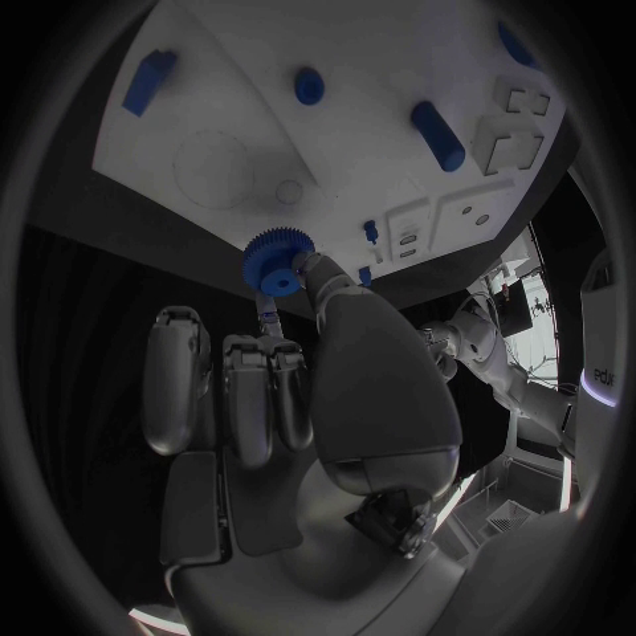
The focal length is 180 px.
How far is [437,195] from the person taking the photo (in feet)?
0.50

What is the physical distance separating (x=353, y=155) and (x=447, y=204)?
133mm

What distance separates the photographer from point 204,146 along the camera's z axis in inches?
3.29

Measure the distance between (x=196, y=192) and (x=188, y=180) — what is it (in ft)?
0.04

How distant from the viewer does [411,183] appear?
0.14 metres

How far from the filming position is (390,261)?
28.5 cm

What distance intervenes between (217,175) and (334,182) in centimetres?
8.9

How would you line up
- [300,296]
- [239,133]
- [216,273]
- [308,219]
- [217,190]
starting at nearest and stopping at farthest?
1. [239,133]
2. [217,190]
3. [308,219]
4. [216,273]
5. [300,296]

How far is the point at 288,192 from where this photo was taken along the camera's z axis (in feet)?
0.45

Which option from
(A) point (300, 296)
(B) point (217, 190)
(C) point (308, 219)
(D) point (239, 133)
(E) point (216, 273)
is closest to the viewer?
(D) point (239, 133)

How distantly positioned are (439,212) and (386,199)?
0.08 meters

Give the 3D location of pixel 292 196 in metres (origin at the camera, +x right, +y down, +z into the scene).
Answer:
(-0.018, -0.085, 0.143)

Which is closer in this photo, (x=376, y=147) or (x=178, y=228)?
(x=376, y=147)

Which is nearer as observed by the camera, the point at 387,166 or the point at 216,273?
the point at 387,166

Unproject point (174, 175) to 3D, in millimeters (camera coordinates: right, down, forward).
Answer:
(-102, -84, 92)

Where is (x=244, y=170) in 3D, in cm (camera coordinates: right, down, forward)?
(-5.1, -8.8, 11.0)

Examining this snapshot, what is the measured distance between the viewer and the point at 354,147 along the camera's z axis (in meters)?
0.10

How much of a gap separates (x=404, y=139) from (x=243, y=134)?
0.360 feet

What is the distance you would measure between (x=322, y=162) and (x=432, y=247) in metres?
0.23

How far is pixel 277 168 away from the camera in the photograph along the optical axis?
11.5 centimetres

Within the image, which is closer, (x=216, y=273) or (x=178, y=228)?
(x=178, y=228)

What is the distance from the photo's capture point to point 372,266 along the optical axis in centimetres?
29.4

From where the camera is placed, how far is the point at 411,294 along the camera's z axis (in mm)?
500
